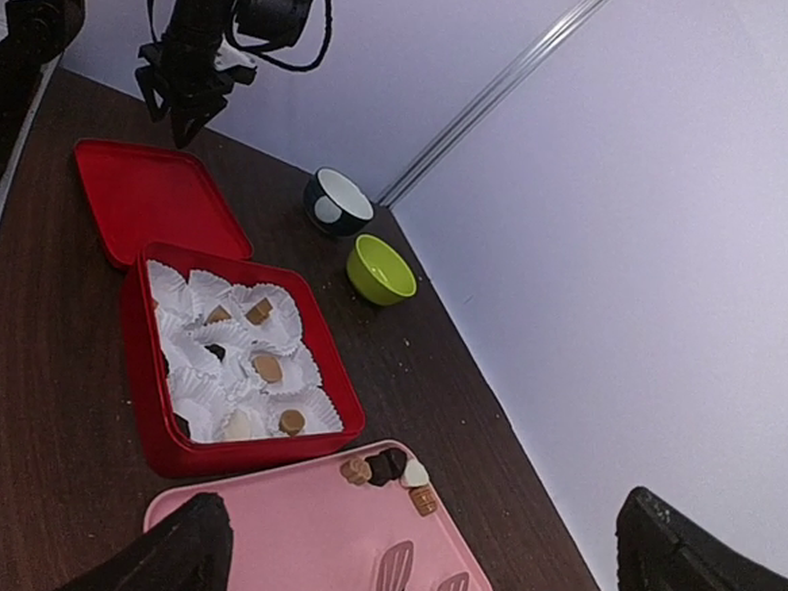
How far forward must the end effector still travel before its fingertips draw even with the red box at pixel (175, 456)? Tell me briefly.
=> Around 12.6 centimetres forward.
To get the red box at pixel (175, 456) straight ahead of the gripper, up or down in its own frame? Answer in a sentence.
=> Move down.
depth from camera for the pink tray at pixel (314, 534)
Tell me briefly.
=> About 32.9 centimetres.
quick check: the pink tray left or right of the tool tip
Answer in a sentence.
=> That's left.
